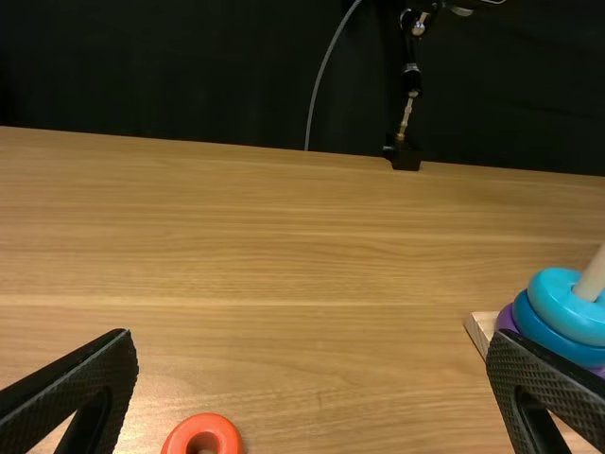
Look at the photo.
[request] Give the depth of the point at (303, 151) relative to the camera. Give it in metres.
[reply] 0.618
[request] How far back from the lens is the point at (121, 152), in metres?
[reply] 0.520
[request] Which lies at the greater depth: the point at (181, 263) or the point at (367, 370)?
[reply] point at (181, 263)
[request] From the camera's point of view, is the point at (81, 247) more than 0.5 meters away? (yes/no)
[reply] No
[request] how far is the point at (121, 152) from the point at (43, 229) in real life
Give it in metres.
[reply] 0.197
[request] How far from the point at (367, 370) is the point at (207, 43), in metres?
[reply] 0.535
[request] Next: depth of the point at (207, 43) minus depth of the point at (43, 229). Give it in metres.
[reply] 0.221
